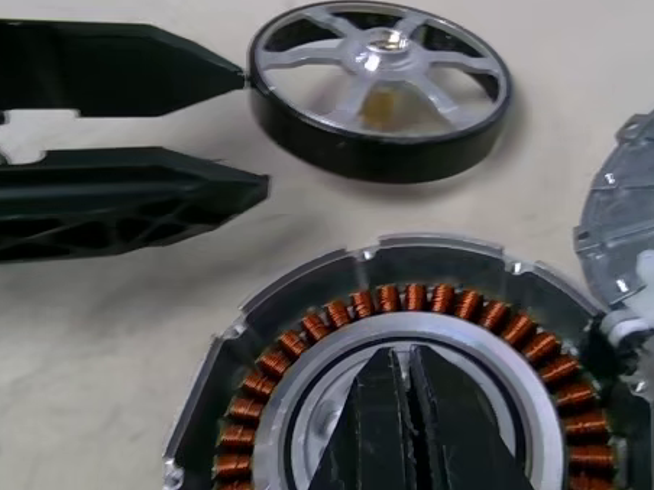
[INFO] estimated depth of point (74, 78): 17 cm
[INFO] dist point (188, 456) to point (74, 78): 12 cm
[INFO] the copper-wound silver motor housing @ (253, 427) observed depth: 11 cm
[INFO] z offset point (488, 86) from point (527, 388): 8 cm
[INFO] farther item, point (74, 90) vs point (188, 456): point (74, 90)
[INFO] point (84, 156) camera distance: 13 cm
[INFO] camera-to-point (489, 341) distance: 11 cm
